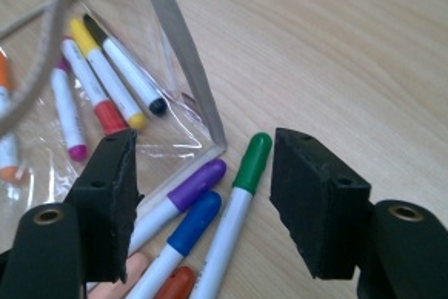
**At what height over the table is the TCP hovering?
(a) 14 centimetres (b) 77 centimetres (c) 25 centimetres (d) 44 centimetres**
a

